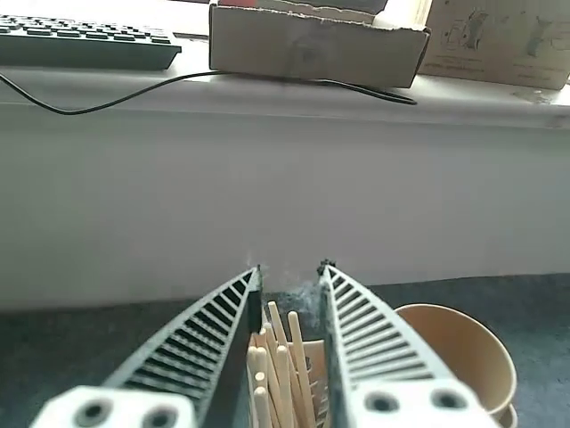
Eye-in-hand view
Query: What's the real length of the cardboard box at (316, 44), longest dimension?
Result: about 0.181 m
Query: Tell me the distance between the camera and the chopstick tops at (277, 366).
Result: about 0.219 m
